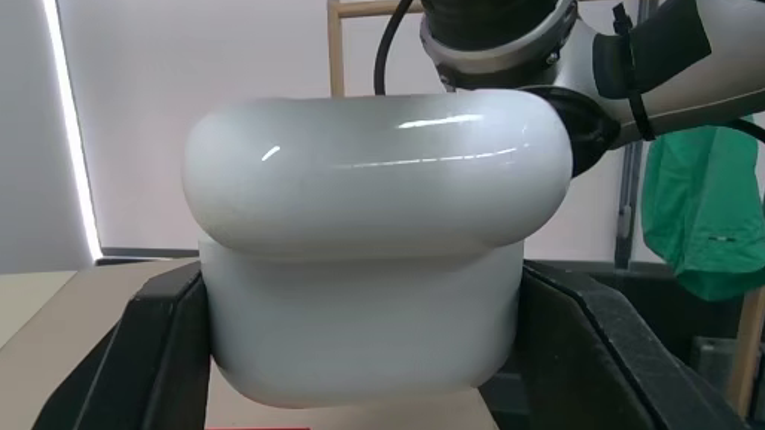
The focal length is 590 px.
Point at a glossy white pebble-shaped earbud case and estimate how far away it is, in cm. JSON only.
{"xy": [365, 222], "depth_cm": 7.4}
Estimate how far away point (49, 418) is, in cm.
6.3
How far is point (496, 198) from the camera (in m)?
0.073
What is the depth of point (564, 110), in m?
0.282
